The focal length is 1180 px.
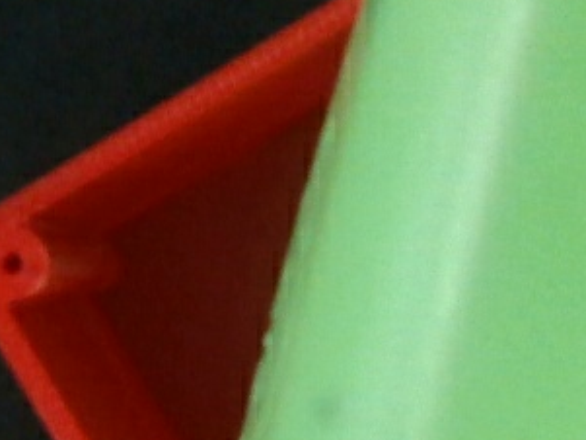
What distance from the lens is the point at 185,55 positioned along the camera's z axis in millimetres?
222

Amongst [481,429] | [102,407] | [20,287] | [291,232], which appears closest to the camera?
[481,429]

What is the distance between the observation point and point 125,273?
21.8 centimetres

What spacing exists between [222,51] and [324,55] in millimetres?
67

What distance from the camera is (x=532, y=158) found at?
7.6 centimetres

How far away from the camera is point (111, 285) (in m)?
0.216

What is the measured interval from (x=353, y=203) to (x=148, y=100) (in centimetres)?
14.8

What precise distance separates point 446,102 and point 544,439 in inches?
0.88

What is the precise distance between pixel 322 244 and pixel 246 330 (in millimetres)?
140

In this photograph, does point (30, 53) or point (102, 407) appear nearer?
point (102, 407)

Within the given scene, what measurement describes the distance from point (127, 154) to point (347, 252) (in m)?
0.069

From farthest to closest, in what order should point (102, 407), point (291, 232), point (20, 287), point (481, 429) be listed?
point (291, 232), point (102, 407), point (20, 287), point (481, 429)

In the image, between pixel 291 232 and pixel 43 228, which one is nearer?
pixel 43 228

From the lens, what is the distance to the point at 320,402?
0.076 m

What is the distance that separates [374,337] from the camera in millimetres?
75

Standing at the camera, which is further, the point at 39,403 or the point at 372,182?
the point at 39,403

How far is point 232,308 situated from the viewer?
0.219 meters

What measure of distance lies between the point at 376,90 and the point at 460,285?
15mm

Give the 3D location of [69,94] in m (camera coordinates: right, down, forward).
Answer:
(-0.042, -0.024, 0.221)

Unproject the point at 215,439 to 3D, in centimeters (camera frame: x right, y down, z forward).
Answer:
(-1.4, 4.1, 21.8)

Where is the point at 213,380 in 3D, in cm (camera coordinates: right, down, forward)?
(-1.5, 3.0, 21.8)

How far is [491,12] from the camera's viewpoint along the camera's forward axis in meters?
0.077

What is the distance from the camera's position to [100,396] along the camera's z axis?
169mm
